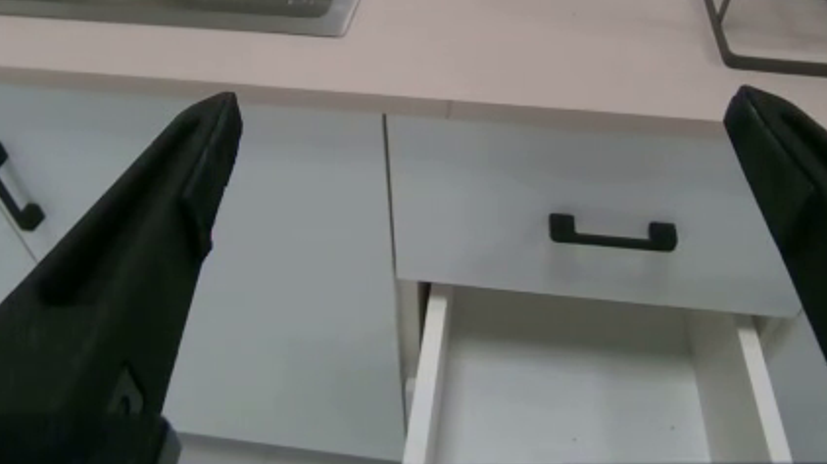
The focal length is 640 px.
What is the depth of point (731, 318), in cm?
63.6
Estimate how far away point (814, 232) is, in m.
0.10
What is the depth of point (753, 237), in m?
0.53
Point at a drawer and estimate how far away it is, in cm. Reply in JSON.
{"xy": [565, 380], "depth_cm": 72.0}
